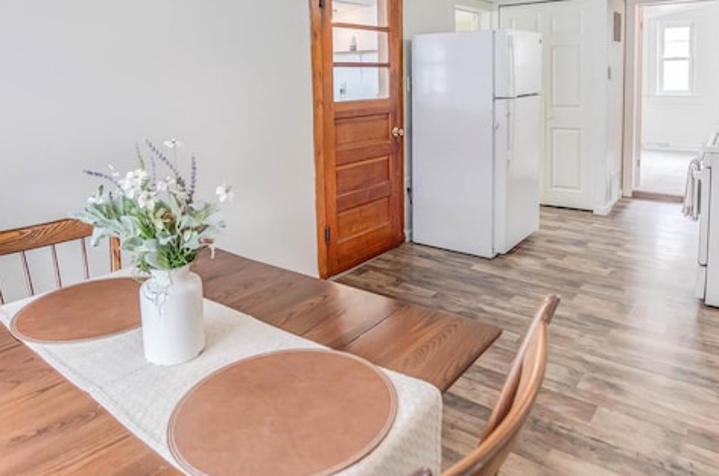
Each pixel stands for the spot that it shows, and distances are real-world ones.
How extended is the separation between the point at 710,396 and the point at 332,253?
234 cm

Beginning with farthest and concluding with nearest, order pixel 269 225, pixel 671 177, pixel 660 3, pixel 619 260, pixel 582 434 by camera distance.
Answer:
pixel 671 177
pixel 660 3
pixel 619 260
pixel 269 225
pixel 582 434

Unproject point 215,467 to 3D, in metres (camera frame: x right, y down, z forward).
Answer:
(-0.22, 0.36, 0.90)

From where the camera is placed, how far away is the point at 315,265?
3.84 m

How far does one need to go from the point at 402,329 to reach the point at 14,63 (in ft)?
6.12

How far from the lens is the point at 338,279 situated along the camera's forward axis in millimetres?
4003

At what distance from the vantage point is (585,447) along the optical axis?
83.1 inches

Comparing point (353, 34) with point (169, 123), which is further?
point (353, 34)

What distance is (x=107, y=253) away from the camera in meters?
2.59

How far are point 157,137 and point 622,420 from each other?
2.39m

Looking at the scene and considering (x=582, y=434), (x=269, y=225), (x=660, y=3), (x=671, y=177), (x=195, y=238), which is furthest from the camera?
(x=671, y=177)

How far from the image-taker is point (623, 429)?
2.22 meters

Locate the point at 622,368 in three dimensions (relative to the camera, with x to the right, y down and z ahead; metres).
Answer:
(1.22, 0.60, 2.67)

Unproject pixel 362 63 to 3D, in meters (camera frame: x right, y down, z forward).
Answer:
(0.02, -1.24, 4.05)

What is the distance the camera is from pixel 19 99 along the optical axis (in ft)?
7.33

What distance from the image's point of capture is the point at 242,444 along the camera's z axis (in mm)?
961

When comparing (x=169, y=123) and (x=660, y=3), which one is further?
(x=660, y=3)

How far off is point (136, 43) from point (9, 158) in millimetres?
762

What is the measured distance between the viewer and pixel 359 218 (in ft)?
13.8

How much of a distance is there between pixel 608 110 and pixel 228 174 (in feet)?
12.6

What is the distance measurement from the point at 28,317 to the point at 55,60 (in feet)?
4.19

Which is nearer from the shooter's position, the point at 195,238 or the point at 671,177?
the point at 195,238

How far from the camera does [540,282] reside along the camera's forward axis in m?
3.81
